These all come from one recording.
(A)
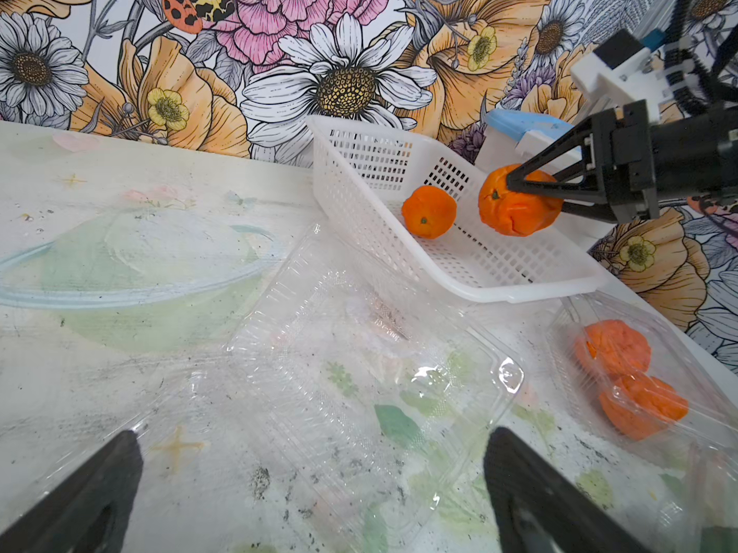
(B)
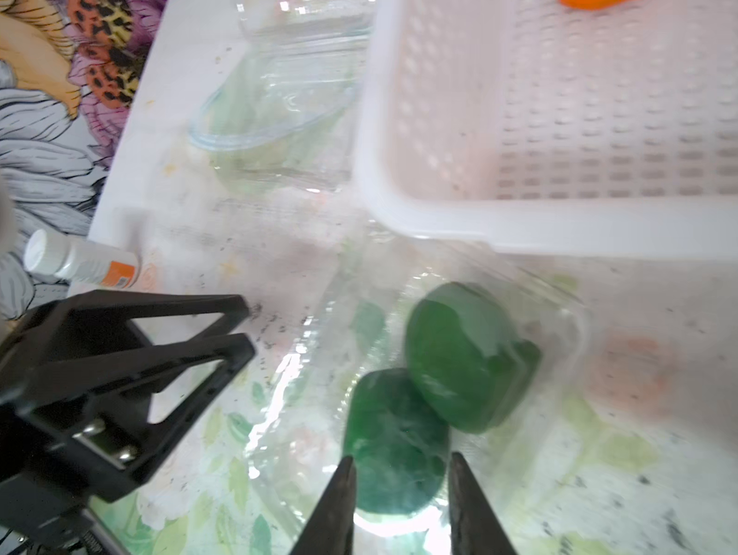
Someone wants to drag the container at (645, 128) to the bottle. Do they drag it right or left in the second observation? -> Left
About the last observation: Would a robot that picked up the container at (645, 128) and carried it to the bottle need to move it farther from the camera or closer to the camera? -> Farther
